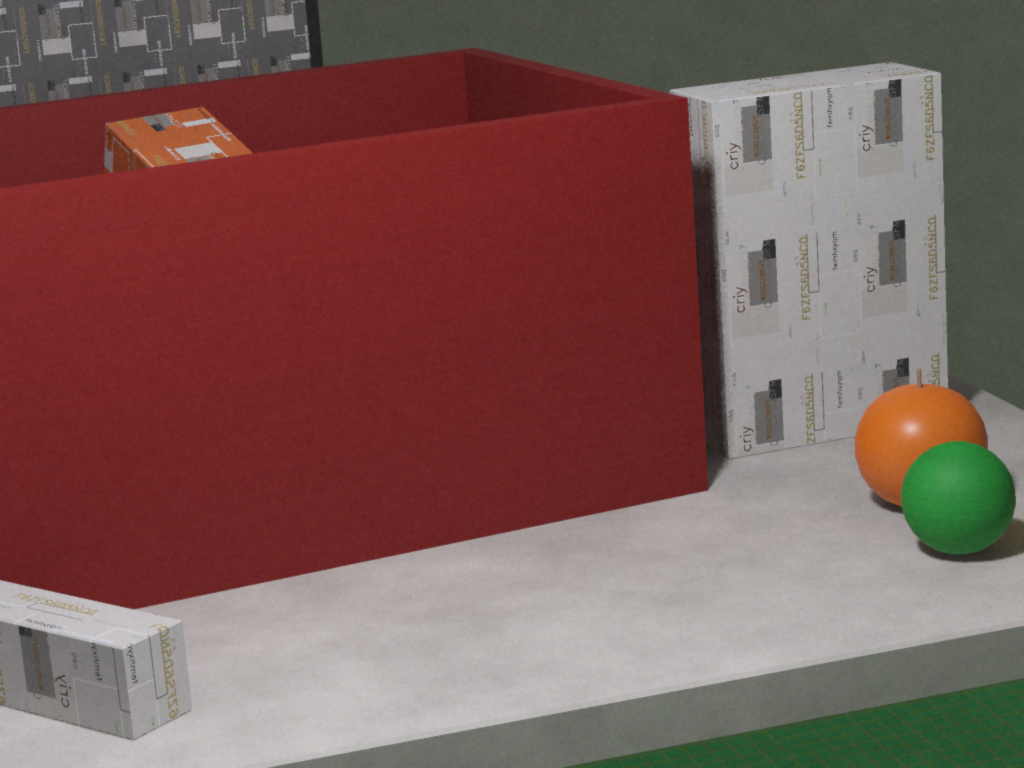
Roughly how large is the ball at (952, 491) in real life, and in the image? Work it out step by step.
Physical size ≈ 5.5 cm
Edges: (918, 457), (998, 537)
Size in the image = sqrt((998 - 918)^2 + (537 - 457)^2) = 113 px
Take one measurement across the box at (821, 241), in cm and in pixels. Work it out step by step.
Physical size ≈ 21.4 cm
Edges: (804, 73), (841, 438)
Size in the image = sqrt((841 - 804)^2 + (438 - 73)^2) = 367 px
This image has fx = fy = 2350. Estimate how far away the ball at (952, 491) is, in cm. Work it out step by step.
Depth = focal length * physical size / size in the image = 2350 * 5.5 / 113 = 114.4 cm
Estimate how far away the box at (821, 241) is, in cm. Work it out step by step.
Depth = focal length * physical size / size in the image = 2350 * 21.4 / 367 = 137.0 cm
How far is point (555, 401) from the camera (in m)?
1.257
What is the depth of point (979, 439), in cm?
122.9
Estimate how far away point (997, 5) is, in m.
3.960
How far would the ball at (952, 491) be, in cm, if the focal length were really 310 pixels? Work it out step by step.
Depth = focal length * physical size / size in the image = 310 * 5.5 / 113 = 15.1 cm
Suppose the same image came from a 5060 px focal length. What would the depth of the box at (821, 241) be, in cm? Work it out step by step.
Depth = focal length * physical size / size in the image = 5060 * 21.4 / 367 = 295.1 cm
